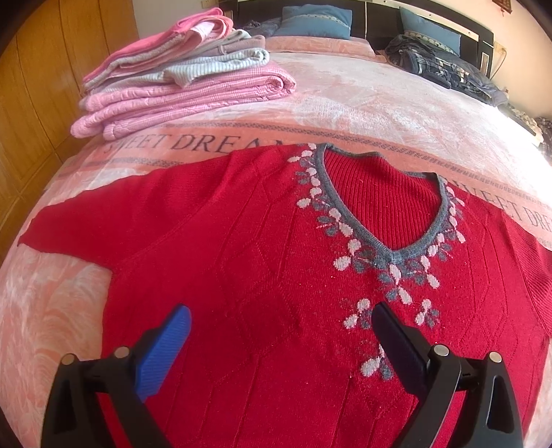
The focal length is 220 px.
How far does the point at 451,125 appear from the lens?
35.0 cm

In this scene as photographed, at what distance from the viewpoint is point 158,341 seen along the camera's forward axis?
73 millimetres

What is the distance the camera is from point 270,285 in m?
0.154

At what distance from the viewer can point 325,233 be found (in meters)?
0.179

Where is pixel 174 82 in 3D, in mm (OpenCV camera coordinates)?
(-187, -263, 321)

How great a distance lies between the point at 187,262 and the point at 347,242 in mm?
130

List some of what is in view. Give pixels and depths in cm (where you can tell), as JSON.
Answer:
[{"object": "wooden wardrobe", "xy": [44, 101]}, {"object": "red knit sweater", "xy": [267, 253], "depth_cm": 17.1}, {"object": "pink bed blanket", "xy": [354, 101], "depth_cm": 38.4}]

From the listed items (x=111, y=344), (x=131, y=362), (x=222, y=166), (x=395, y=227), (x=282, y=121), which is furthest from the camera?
(x=282, y=121)

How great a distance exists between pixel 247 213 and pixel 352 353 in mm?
142

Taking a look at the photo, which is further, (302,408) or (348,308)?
(348,308)

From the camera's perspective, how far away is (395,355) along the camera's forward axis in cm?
7.5

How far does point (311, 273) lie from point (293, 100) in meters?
0.361

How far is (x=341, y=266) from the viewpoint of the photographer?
0.521ft

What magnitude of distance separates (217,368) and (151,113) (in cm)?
45.2

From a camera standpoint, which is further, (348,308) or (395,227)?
(395,227)

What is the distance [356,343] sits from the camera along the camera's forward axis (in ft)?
0.398

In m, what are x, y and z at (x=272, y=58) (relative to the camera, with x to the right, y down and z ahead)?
(-0.019, -0.687, 0.737)

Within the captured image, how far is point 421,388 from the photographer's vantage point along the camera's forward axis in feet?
0.164
